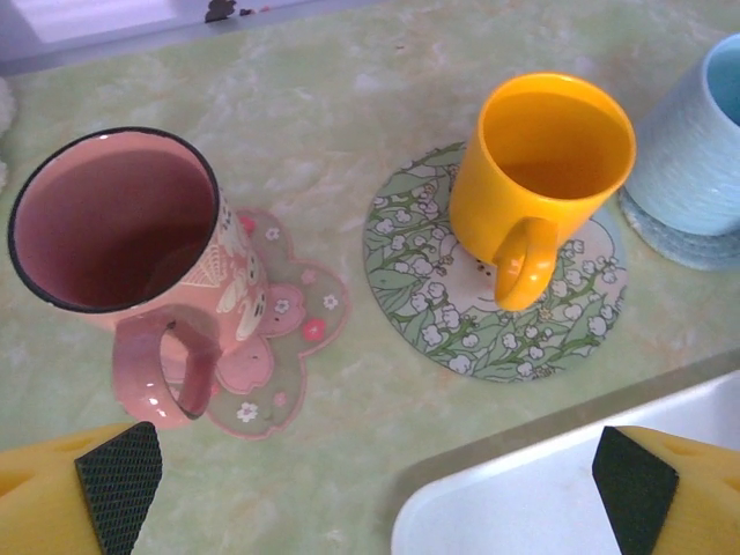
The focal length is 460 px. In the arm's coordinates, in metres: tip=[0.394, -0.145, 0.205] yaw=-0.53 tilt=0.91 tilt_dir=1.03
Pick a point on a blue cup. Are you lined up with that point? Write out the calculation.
Blue cup: at (685, 179)
Going straight down, the gripper lands at: (370, 452)
Error right in the image ≈ 0.193 m
Error up in the image ≈ 0.159 m
Image right, in the arm's axes = (cos(yaw), sin(yaw)) = (cos(-0.53), sin(-0.53)) = (0.863, -0.506)
Image up, in the arm's axes = (-sin(yaw), cos(yaw)) = (0.506, 0.863)
Move = error right × image right + error up × image up = 0.193 × (0.863, -0.506) + 0.159 × (0.506, 0.863) = (0.247, 0.040) m
New position = tip + move = (0.394, -0.145) + (0.247, 0.040) = (0.641, -0.105) m
Distance to move = √(0.247² + 0.040²) = 0.250 m
Lined up (within 0.02 m)? 0.250 ≥ 0.02, so no
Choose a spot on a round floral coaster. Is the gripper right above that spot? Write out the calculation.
Round floral coaster: at (433, 289)
Going straight down, the gripper lands at: (370, 452)
Error right in the image ≈ 0.039 m
Error up in the image ≈ 0.101 m
Image right, in the arm's axes = (cos(yaw), sin(yaw)) = (cos(-0.53), sin(-0.53)) = (0.863, -0.506)
Image up, in the arm's axes = (-sin(yaw), cos(yaw)) = (0.506, 0.863)
Move = error right × image right + error up × image up = 0.039 × (0.863, -0.506) + 0.101 × (0.506, 0.863) = (0.085, 0.067) m
New position = tip + move = (0.394, -0.145) + (0.085, 0.067) = (0.479, -0.078) m
Distance to move = √(0.085² + 0.067²) = 0.108 m
Lined up (within 0.02 m)? 0.108 ≥ 0.02, so no
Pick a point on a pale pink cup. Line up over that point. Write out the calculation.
Pale pink cup: at (127, 237)
Going straight down, the gripper lands at: (370, 452)
Error right in the image ≈ -0.138 m
Error up in the image ≈ 0.107 m
Image right, in the arm's axes = (cos(yaw), sin(yaw)) = (cos(-0.53), sin(-0.53)) = (0.863, -0.506)
Image up, in the arm's axes = (-sin(yaw), cos(yaw)) = (0.506, 0.863)
Move = error right × image right + error up × image up = -0.138 × (0.863, -0.506) + 0.107 × (0.506, 0.863) = (-0.065, 0.162) m
New position = tip + move = (0.394, -0.145) + (-0.065, 0.162) = (0.329, 0.017) m
Distance to move = √((-0.065)² + 0.162²) = 0.175 m
Already lined up (within 0.02 m)? 0.175 ≥ 0.02, so no
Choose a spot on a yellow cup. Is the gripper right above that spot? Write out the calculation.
Yellow cup: at (553, 145)
Going straight down, the gripper lands at: (370, 452)
Error right in the image ≈ 0.110 m
Error up in the image ≈ 0.177 m
Image right, in the arm's axes = (cos(yaw), sin(yaw)) = (cos(-0.53), sin(-0.53)) = (0.863, -0.506)
Image up, in the arm's axes = (-sin(yaw), cos(yaw)) = (0.506, 0.863)
Move = error right × image right + error up × image up = 0.110 × (0.863, -0.506) + 0.177 × (0.506, 0.863) = (0.184, 0.097) m
New position = tip + move = (0.394, -0.145) + (0.184, 0.097) = (0.578, -0.048) m
Distance to move = √(0.184² + 0.097²) = 0.208 m
Lined up (within 0.02 m)? 0.208 ≥ 0.02, so no
